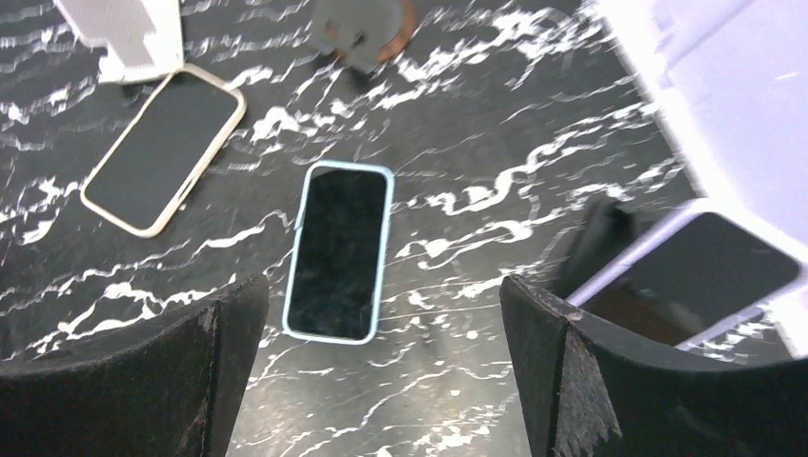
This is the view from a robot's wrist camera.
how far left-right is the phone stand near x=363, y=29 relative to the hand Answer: 1.0 in to the left, more or less.
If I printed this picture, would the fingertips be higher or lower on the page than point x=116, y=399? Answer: In the picture, the fingertips appear higher than point x=116, y=399.
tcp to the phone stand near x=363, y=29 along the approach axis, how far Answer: The phone stand near x=363, y=29: 11.5 in.
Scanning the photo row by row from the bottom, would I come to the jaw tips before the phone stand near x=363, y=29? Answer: Yes.
